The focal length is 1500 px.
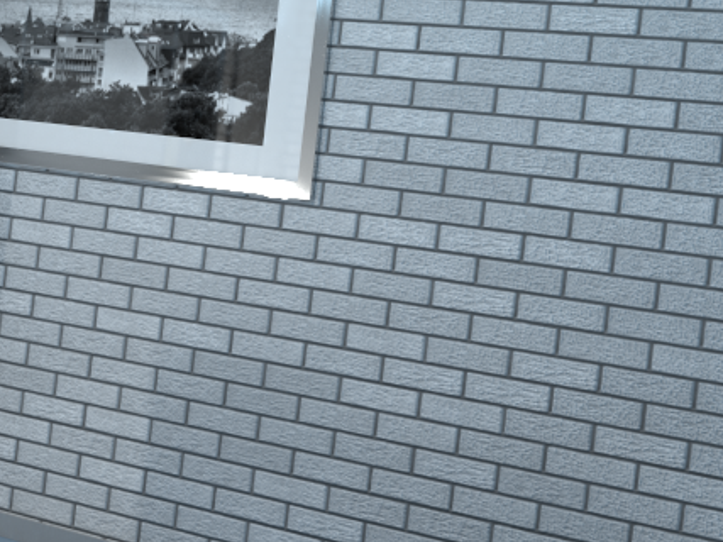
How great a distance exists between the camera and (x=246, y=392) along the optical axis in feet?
13.5

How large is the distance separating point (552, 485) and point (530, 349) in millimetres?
331

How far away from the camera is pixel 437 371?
151 inches

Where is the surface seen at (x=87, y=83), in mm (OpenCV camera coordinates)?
(-797, -544, 4355)

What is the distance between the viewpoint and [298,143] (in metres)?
4.01

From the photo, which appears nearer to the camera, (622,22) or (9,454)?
(622,22)

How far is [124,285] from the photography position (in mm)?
4310

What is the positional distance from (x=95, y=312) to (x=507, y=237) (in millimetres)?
1305

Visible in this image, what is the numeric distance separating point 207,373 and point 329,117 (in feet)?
2.60

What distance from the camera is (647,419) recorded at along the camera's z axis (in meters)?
3.57

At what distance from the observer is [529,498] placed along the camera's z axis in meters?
3.72

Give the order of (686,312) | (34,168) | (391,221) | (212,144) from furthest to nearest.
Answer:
(34,168)
(212,144)
(391,221)
(686,312)

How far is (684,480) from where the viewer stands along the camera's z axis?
3528 millimetres

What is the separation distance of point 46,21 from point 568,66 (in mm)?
1652

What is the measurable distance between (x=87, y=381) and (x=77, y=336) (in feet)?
0.45

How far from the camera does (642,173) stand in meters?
3.57

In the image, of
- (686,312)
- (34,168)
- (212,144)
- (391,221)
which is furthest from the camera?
(34,168)

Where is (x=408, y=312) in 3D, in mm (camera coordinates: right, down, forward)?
(122, 106, 3874)

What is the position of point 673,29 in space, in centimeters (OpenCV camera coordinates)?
(74, -57, 353)

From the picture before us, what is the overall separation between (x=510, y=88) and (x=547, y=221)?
0.35 meters

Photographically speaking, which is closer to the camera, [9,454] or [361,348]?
[361,348]

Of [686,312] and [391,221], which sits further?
[391,221]

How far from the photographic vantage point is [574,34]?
3646mm
